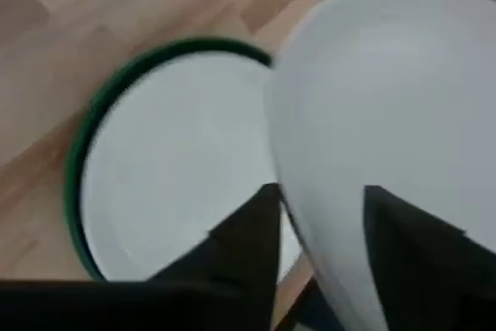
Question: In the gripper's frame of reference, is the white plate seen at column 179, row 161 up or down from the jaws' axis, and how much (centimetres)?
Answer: 8.1 down

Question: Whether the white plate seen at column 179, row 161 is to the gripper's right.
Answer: No

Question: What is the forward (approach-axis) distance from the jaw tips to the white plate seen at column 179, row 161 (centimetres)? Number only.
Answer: 20.9

